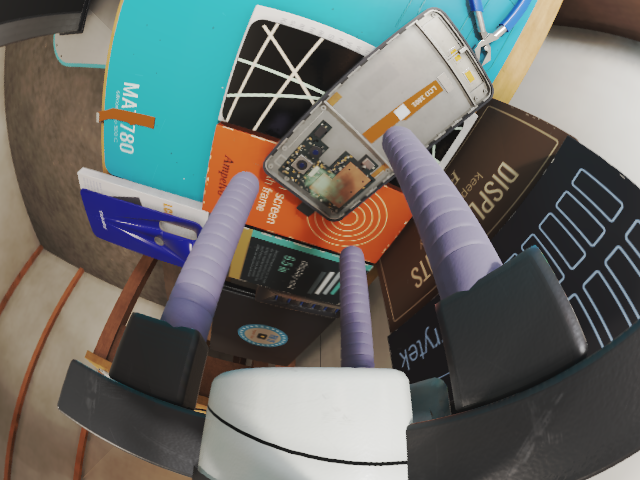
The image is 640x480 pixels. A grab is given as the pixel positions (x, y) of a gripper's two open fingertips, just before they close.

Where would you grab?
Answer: [[322, 70], [352, 98]]

